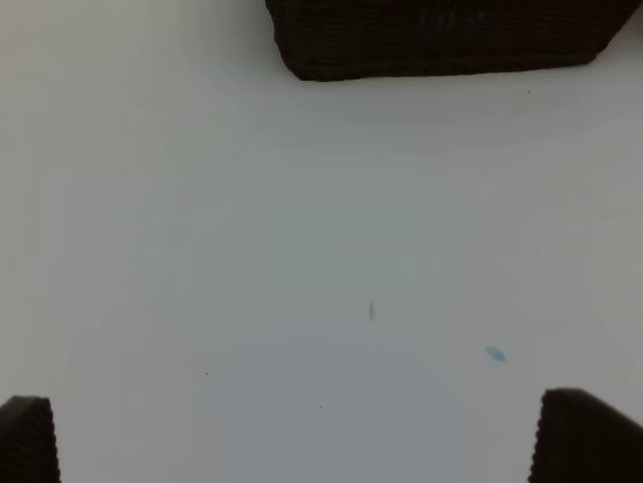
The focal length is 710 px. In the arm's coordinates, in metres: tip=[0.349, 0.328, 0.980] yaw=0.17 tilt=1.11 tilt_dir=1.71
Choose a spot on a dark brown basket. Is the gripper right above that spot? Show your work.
Dark brown basket: pixel (456, 28)
Spot straight below the gripper: below the image
Offset right in the image: about 0.138 m
Offset up in the image: about 0.381 m
Image right, in the arm's axes = (cos(yaw), sin(yaw)) = (cos(0.17), sin(0.17)) = (0.986, 0.169)
Image up, in the arm's axes = (-sin(yaw), cos(yaw)) = (-0.169, 0.986)
Move = offset right * image right + offset up * image up = 0.138 * (0.986, 0.169) + 0.381 * (-0.169, 0.986) = (0.072, 0.399) m
Goal = tip + move = (0.349, 0.328) + (0.072, 0.399) = (0.421, 0.727) m
Length of the move = sqrt(0.072^2 + 0.399^2) = 0.405 m
Lined up (within 0.02 m)? 0.405 >= 0.02, so no
